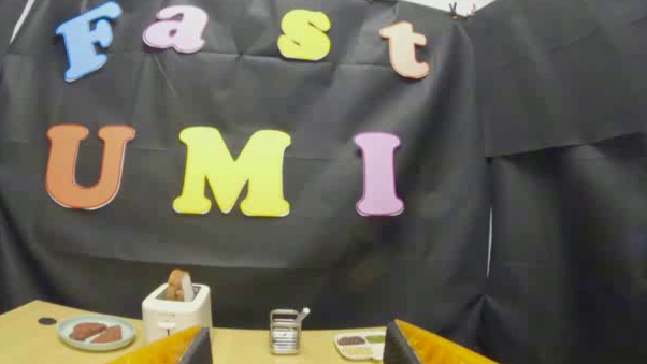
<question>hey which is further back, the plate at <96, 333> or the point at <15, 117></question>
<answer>The point at <15, 117>.</answer>
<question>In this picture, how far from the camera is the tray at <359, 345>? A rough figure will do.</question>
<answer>Maybe 75 cm.</answer>
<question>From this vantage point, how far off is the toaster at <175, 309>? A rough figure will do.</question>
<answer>The toaster at <175, 309> sits about 58 cm away.</answer>
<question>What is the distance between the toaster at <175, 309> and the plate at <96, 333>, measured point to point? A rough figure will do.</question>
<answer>About 30 cm apart.</answer>
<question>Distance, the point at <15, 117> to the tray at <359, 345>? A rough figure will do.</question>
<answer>Somewhere around 143 cm.</answer>
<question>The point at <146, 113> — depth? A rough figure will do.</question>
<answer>Depth: 102 cm.</answer>
